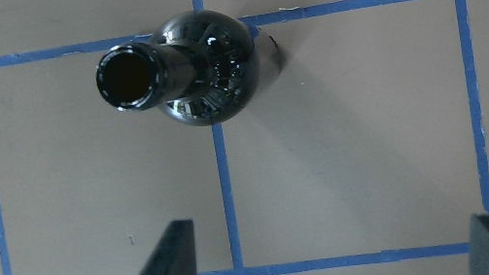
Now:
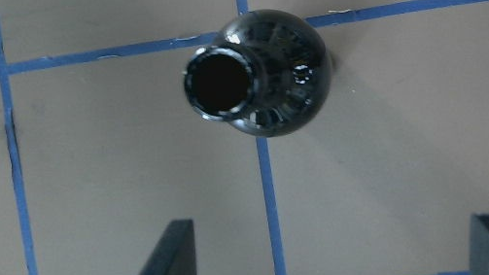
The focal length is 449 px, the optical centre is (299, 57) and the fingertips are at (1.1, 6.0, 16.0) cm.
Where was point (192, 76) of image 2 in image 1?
[103, 72]
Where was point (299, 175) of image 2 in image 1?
[253, 162]
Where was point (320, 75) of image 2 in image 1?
[247, 69]
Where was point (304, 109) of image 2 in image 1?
[234, 99]
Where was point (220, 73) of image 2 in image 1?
[131, 70]
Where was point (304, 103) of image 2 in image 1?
[234, 93]
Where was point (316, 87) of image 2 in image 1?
[244, 80]
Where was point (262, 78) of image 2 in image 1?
[180, 73]
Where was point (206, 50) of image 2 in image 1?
[117, 48]
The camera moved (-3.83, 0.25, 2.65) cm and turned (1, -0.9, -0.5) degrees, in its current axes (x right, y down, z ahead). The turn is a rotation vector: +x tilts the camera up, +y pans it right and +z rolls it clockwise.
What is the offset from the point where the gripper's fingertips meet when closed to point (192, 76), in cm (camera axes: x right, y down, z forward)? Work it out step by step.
Same point in image 1: (103, 72)
Lens distortion: small
Without the rotation = (103, 72) rotated by (-1, 0.9, 0.5) degrees = (111, 78)
Disparity in x = 111 - 192 = -81 px
Pixels from centre = 111 - 299 = -188 px
Depth = (focal length · move right - pixels from centre · move ahead) / disparity = (449 · (-3.83) - (-188) · 2.65) / (-81) = (-1719.67 - (-498.2)) / (-81) = -1221.47 / (-81) = 15.1 cm
Right of the camera = (x - centre x) · depth / focal length = (192 - 299) · 15.1 / 449 = -3.6 cm
Down from the camera = (y - centre y) · depth / focal length = (76 - 57) · 15.1 / 449 = 0.6 cm
From the fingertips = (right, down, depth) - fingertips = (-3.6, 0.6, 15.1) - (1.1, 6.0, 16.0) = (-4.7, -5.4, -0.9) cm
If I closed now, would that point be between the fingertips? no
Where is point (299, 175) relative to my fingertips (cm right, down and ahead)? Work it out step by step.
Same point in image 1: (253, 162)
Lens distortion: small
Without the rotation = (253, 162) rotated by (-1, 0.9, 0.5) degrees = (259, 170)
Disparity in x = 259 - 299 = -40 px
Pixels from centre = 259 - 299 = -40 px
Depth = (focal length · move right - pixels from centre · move ahead) / disparity = (449 · (-3.83) - (-40) · 2.65) / (-40) = (-1719.67 - (-106)) / (-40) = -1613.67 / (-40) = 40.3 cm
Right of the camera = (x - centre x) · depth / focal length = (299 - 299) · 40.3 / 449 = 0.0 cm
Down from the camera = (y - centre y) · depth / focal length = (175 - 57) · 40.3 / 449 = 10.6 cm
From the fingertips = (right, down, depth) - fingertips = (0.0, 10.6, 40.3) - (1.1, 6.0, 16.0) = (-1.1, 4.6, 24.3) cm
If I closed now, would that point be between the fingertips? no
